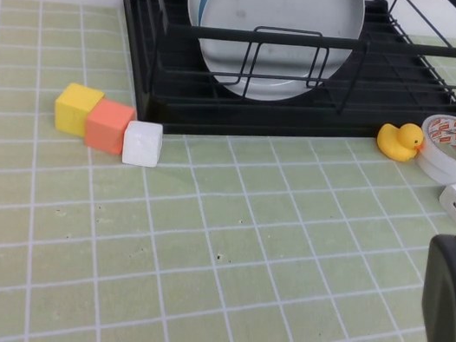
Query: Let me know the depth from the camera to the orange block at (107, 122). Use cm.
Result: Looks like 49.7 centimeters.
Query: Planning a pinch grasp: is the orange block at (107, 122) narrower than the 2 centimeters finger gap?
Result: No.
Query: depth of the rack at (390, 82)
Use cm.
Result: It's about 73.8 centimeters away.
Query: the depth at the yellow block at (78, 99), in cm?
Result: About 51.2 centimeters.
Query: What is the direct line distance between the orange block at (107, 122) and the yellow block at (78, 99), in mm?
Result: Around 42 millimeters.
